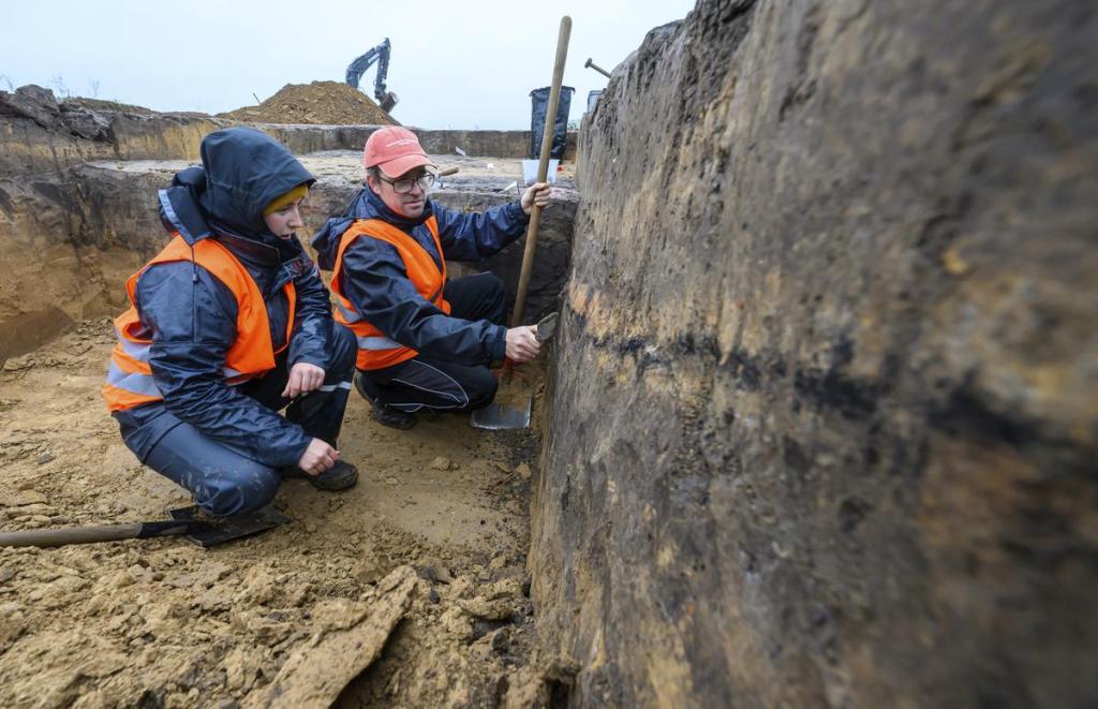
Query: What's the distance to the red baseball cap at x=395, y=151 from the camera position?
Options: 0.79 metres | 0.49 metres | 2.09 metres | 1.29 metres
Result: 2.09 metres
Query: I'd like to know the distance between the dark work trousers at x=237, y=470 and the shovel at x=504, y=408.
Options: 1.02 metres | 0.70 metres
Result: 1.02 metres
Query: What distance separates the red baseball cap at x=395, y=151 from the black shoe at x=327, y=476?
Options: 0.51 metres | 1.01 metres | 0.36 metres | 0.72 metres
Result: 1.01 metres
